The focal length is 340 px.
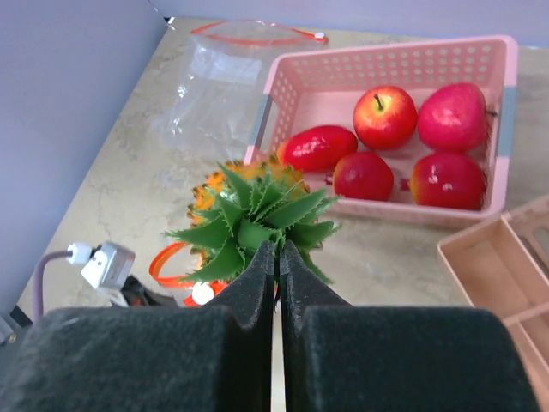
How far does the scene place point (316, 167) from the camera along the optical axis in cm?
44.4

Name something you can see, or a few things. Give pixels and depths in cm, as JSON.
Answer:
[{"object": "orange pineapple", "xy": [250, 215], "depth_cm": 16.4}, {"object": "basket", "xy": [292, 77], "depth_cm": 50.1}]

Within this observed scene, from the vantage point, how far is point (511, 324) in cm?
30.6

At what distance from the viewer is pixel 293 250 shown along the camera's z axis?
0.422ft

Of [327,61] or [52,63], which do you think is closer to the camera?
[327,61]

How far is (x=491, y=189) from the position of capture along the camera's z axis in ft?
1.074

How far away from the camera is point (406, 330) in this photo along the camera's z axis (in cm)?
3.3

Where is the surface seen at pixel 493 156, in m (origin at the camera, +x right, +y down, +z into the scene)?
(0.221, -0.056, 0.345)

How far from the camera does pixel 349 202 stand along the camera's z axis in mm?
377

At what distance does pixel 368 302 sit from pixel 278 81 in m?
0.324

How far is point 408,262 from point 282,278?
0.348 meters

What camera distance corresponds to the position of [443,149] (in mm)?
385

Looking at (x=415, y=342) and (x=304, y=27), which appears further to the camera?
(x=304, y=27)

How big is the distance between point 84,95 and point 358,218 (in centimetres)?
61.6

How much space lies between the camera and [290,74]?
19.51 inches

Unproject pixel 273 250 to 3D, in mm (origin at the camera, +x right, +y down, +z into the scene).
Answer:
(-3, 15, 130)

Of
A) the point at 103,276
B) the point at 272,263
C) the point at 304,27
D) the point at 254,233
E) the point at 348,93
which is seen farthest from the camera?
the point at 304,27

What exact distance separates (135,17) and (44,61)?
0.222 m
